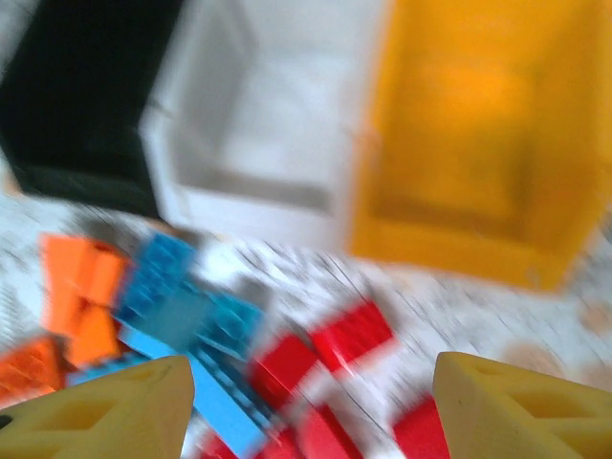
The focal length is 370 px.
If this photo were flipped vertically, which side would the yellow-orange bin @ <485, 145> be on, left or right?
Answer:
right
Which image half, right or left, should the arm drop a lid in so it shares a side with the yellow-orange bin @ <485, 145>?
Answer:
right
